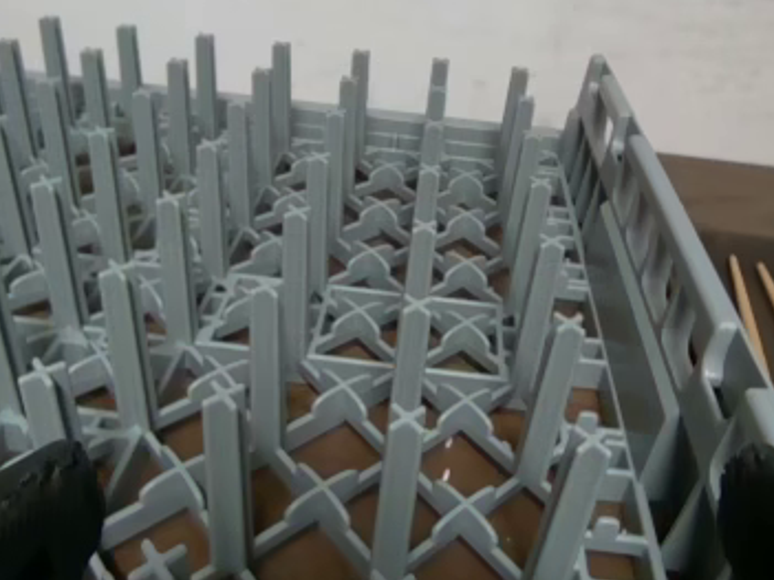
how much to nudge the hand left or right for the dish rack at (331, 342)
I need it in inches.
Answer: left by 1.3
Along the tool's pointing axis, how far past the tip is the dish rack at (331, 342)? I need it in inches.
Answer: 8.6
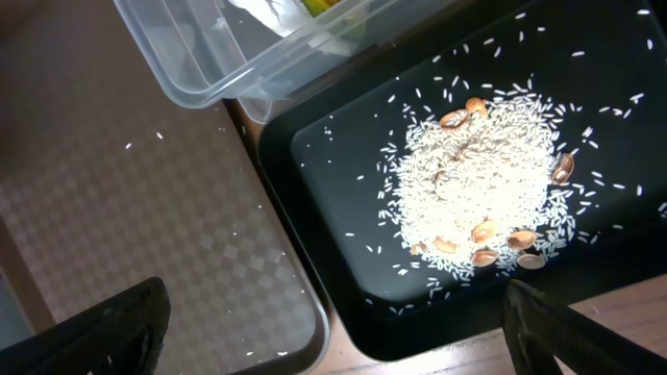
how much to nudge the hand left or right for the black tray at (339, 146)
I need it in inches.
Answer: right by 0.2
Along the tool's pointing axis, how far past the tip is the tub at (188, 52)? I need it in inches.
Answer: 6.2
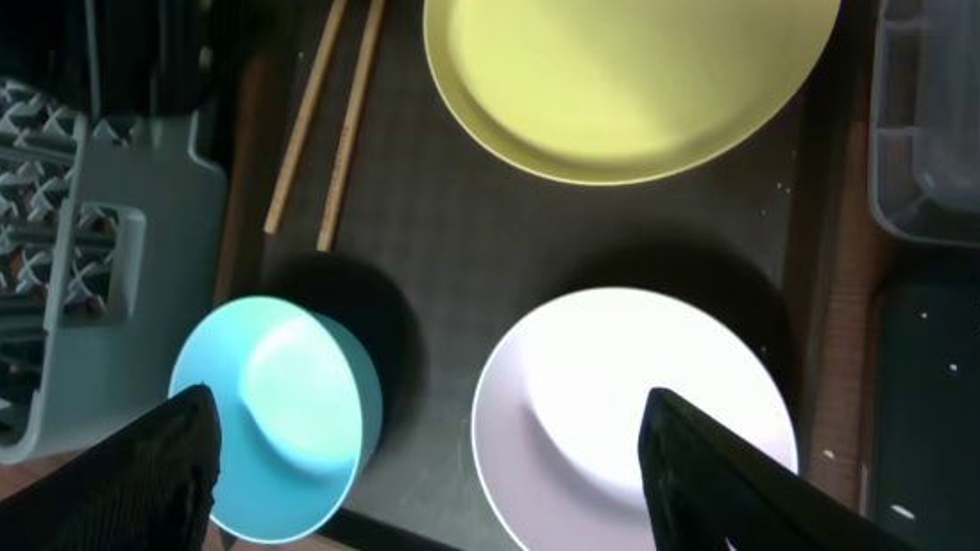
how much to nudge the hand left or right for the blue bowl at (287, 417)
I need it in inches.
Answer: left by 3.1
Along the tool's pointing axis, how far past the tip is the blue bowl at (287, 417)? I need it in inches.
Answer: 7.2
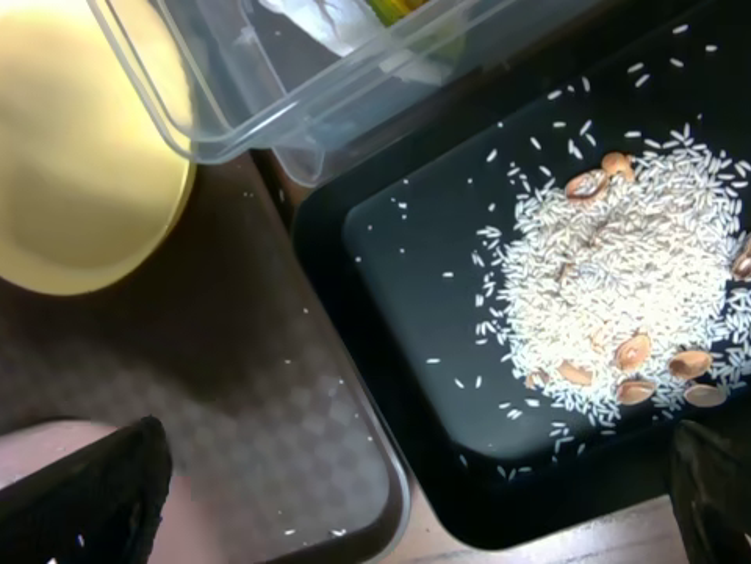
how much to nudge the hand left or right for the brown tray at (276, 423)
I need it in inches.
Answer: left by 3.1
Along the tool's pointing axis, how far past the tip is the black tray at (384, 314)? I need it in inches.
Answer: 6.5
